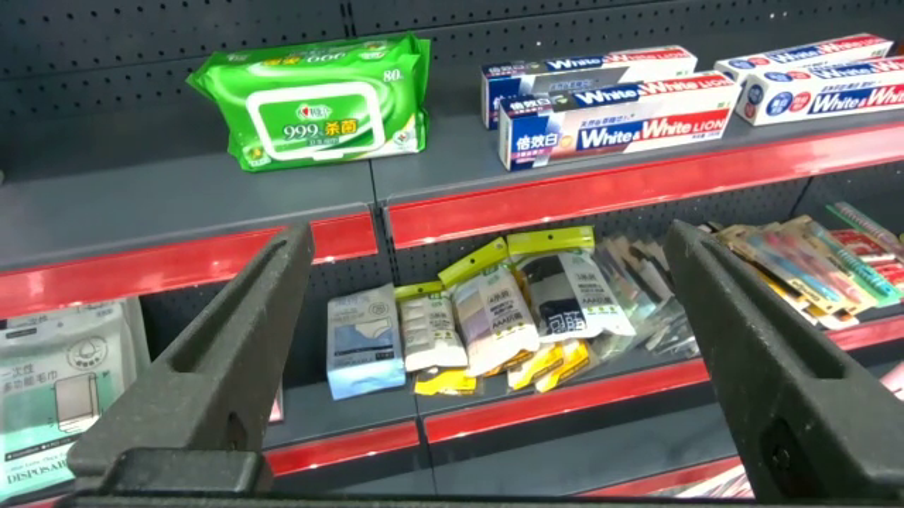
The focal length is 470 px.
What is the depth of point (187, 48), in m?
0.565
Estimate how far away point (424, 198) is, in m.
0.419
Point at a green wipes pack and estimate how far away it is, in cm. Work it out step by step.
Pixel: (318, 100)
Edges: (223, 114), (424, 91)
Apparent size = √((424 − 223)² + (114 − 91)²) = 202 px
Real size ≈ 18.3 cm
Distance from the camera = focal length × real size / apparent size = 470 × 18.3 / 202 = 42.6 cm
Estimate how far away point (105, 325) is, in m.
0.719
